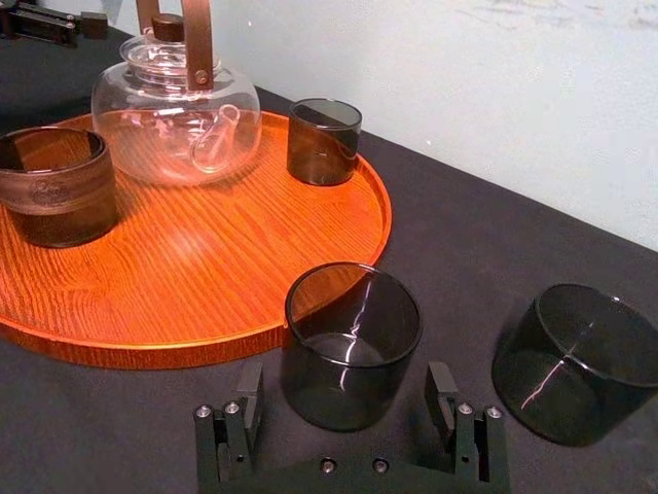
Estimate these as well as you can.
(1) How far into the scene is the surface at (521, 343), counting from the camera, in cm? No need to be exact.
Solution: Seen from the camera, the surface at (521, 343) lies at a depth of 21 cm.
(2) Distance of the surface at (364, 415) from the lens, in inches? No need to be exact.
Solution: The z-distance from the camera to the surface at (364, 415) is 8 in.
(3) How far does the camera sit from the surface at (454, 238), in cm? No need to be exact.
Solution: The surface at (454, 238) appears at a camera distance of 34 cm.
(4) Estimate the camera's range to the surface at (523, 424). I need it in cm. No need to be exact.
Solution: In this image, the depth of the surface at (523, 424) is roughly 22 cm.
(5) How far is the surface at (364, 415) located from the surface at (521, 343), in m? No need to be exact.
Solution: The actual distance between the surface at (364, 415) and the surface at (521, 343) is close to 0.09 m.
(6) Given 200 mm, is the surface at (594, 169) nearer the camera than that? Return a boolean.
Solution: false
